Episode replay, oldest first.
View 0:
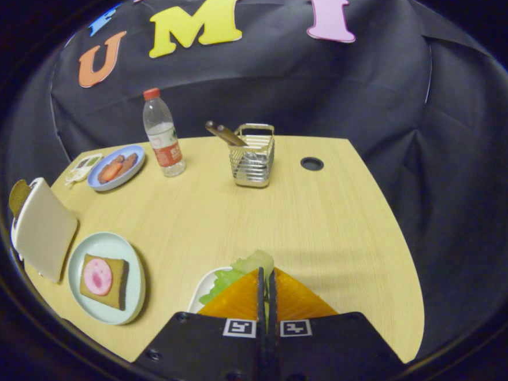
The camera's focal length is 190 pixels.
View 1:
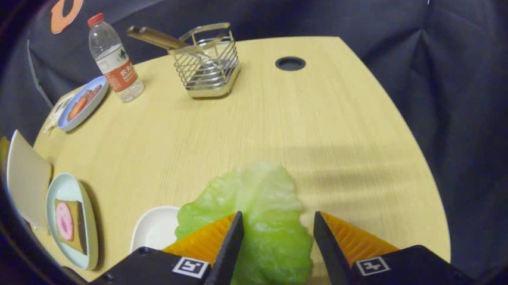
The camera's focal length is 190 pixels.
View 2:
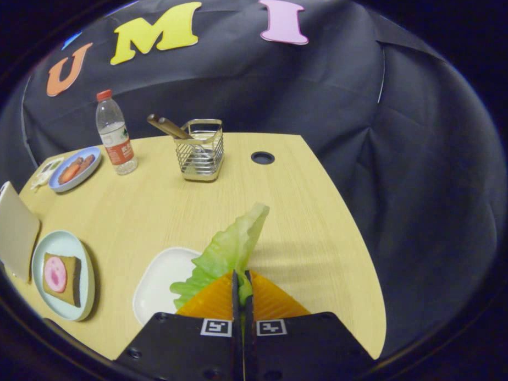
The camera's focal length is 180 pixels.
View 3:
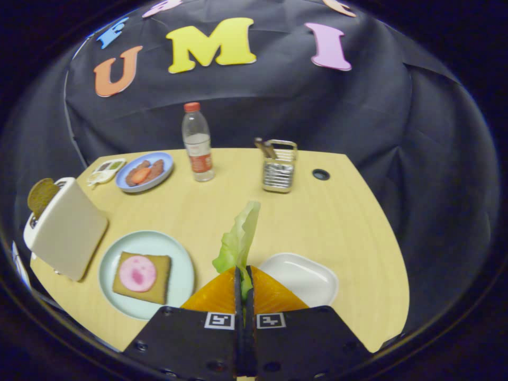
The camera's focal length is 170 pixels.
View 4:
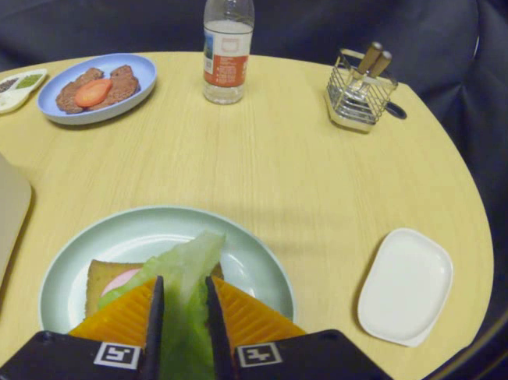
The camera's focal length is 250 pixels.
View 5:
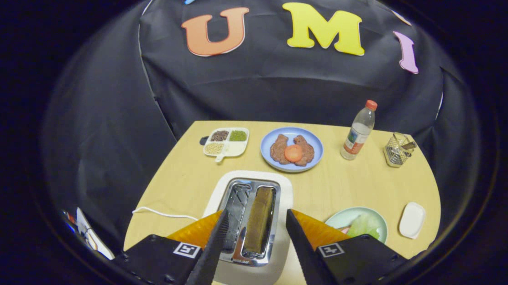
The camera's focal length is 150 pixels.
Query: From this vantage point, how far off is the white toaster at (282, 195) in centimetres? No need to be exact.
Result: 18
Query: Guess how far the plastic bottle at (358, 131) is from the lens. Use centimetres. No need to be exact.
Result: 34
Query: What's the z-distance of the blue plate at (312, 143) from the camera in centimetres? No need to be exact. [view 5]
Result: 47
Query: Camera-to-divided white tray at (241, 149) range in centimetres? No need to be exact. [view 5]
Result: 47
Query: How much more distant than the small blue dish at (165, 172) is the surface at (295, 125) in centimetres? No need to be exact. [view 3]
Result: 22
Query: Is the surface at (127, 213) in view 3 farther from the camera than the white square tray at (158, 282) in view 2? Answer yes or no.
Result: Yes.
